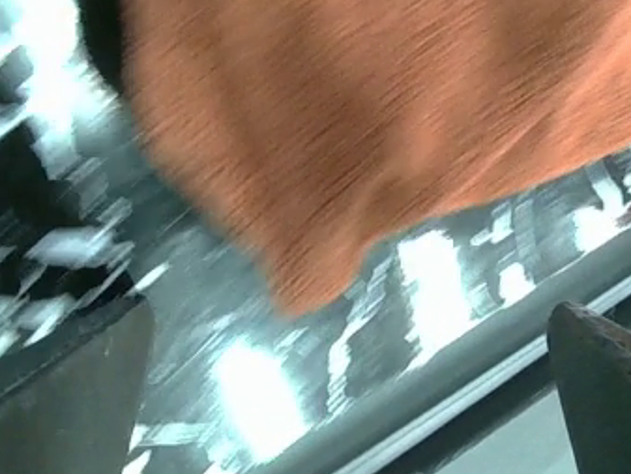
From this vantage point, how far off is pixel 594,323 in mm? 127
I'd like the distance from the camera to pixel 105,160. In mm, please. 139
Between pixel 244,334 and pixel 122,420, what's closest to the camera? pixel 122,420
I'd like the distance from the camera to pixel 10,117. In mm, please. 129
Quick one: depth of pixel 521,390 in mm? 237
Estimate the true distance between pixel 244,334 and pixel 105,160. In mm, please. 54
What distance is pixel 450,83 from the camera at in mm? 137
